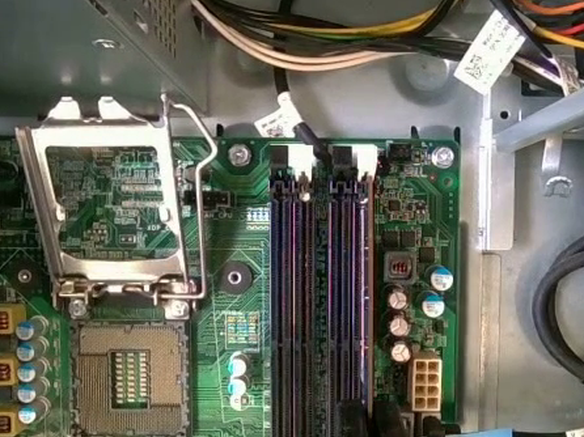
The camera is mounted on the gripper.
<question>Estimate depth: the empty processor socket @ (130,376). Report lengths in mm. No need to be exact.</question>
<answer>Roughly 185 millimetres</answer>
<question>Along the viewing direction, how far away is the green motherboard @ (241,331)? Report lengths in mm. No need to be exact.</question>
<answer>Roughly 186 millimetres</answer>
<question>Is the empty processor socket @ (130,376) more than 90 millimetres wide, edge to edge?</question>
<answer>No</answer>
